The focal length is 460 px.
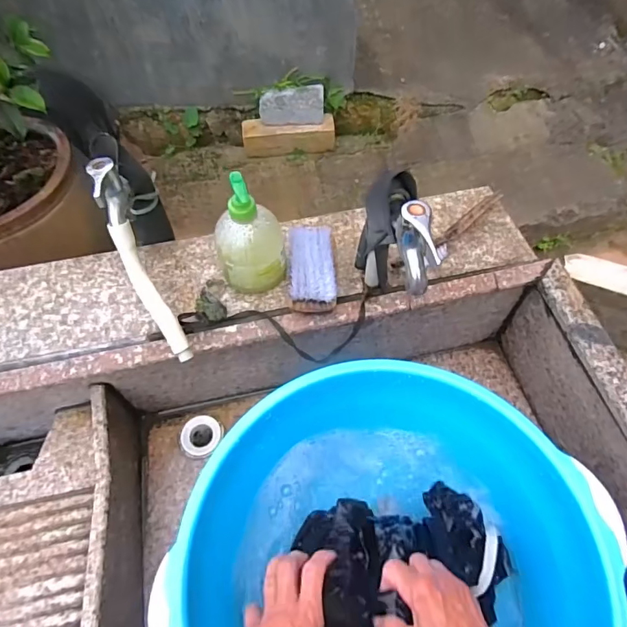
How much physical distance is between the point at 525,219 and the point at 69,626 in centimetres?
131.4

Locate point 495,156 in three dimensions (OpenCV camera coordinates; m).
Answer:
(0.550, -0.476, 1.380)

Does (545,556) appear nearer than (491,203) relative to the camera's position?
Yes

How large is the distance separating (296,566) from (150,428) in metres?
0.384

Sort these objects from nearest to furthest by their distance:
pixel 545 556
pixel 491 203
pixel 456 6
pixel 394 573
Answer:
1. pixel 394 573
2. pixel 545 556
3. pixel 491 203
4. pixel 456 6

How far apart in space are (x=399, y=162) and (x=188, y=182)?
64.8 cm

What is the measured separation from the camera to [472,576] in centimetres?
47.4

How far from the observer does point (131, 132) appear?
134.2cm

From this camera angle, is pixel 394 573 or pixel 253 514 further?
pixel 253 514

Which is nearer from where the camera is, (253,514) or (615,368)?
(615,368)

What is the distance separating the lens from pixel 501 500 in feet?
1.925

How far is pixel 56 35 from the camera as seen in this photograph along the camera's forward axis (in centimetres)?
113.2

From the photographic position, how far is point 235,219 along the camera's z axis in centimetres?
52.4

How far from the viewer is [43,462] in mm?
592

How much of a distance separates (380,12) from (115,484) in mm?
1742

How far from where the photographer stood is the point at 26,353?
571mm

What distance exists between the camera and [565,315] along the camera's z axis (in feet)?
1.886

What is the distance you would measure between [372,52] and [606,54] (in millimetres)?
797

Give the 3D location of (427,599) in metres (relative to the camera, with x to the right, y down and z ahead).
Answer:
(0.092, 0.231, 0.368)

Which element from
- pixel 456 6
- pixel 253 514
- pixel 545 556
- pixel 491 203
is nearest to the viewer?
pixel 545 556

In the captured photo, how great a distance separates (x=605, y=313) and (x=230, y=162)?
42.22 inches

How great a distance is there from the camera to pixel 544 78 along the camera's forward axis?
4.795 ft

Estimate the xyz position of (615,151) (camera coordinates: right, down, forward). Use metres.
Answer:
(0.934, -0.499, 1.408)
